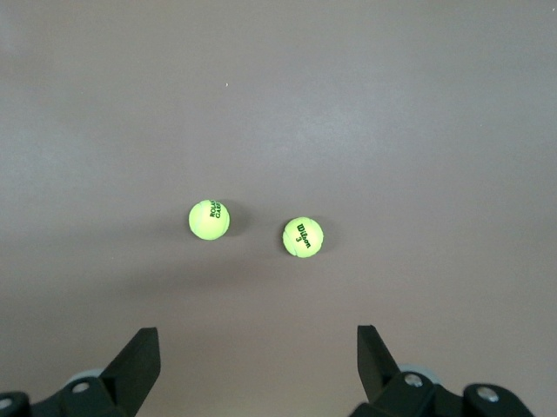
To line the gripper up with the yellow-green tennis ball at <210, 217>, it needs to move 0.10 metres left.
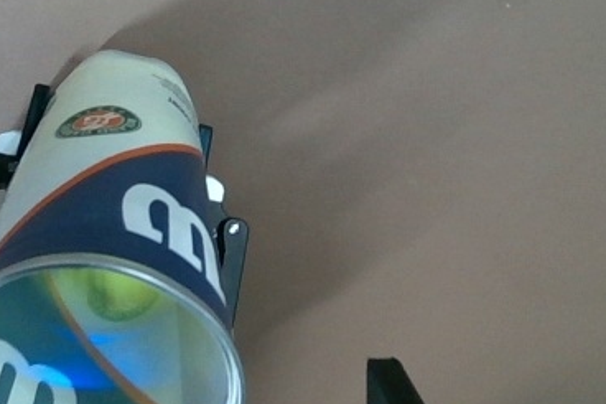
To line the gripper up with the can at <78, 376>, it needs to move 0.03 metres left.
